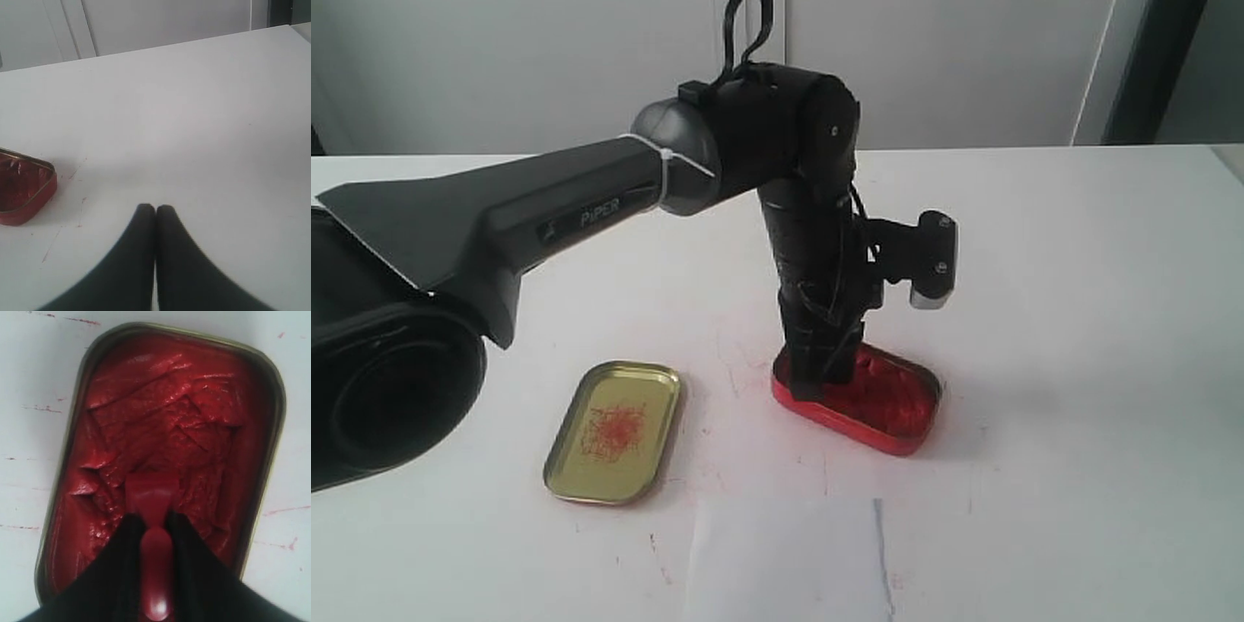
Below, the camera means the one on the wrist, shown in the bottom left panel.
the depth at the stamp at (152, 499)? Answer in a sentence. -> From the viewpoint of this photo, the stamp at (152, 499) is 117 mm away.
I'd like to know how much farther the point at (176, 381) is than the point at (134, 587) from where the camera is. Answer in a sentence. -> The depth offset of the point at (176, 381) relative to the point at (134, 587) is 52 mm.
What's the depth of the point at (218, 461) in this frame? Answer in a sentence. -> In this image, the depth of the point at (218, 461) is roughly 151 mm.
What is the Euclidean distance between the point at (229, 446) and the stamp at (152, 499)? Answer in a sentence. -> Measured in 3D, the distance from the point at (229, 446) to the stamp at (152, 499) is 52 mm.
What is the distance between the camera and the point at (134, 468)? Tell me briefly. -> The point at (134, 468) sits 155 mm from the camera.
Work out how far the point at (229, 446) is from the camera's viewpoint. Answer in a sentence. -> From where the picture was taken, the point at (229, 446) is about 148 mm away.
